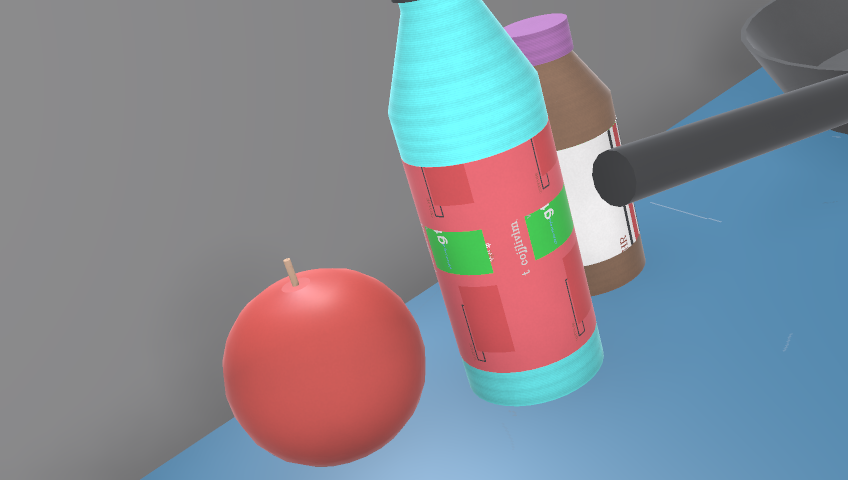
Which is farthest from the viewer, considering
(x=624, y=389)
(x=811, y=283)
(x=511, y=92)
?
(x=811, y=283)

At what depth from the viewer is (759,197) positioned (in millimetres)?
471

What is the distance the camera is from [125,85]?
0.369 m

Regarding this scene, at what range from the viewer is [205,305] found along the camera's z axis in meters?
0.403

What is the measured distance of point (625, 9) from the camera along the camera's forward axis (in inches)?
21.53

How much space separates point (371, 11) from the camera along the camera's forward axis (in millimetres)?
437

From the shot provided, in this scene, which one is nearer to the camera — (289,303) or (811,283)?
(289,303)

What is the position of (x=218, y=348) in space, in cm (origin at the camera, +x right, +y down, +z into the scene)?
(-8.5, 4.5, 41.0)

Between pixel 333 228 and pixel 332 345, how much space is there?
0.116 meters

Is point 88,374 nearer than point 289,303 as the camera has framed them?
No

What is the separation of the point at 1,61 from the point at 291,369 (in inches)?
5.73

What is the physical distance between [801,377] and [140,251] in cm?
24.6

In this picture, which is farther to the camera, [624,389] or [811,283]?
[811,283]

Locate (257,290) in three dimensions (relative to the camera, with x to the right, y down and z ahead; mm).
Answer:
(-70, 21, 418)

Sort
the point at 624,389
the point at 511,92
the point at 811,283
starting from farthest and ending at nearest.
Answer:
the point at 811,283, the point at 624,389, the point at 511,92

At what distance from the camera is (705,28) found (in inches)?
23.48

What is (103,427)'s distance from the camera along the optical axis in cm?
38.2

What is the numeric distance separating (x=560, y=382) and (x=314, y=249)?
0.130m

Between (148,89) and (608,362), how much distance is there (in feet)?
0.667

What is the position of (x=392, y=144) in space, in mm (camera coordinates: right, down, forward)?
(-14, -44, 454)

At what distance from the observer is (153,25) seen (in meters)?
0.373

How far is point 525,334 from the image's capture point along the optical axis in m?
0.355
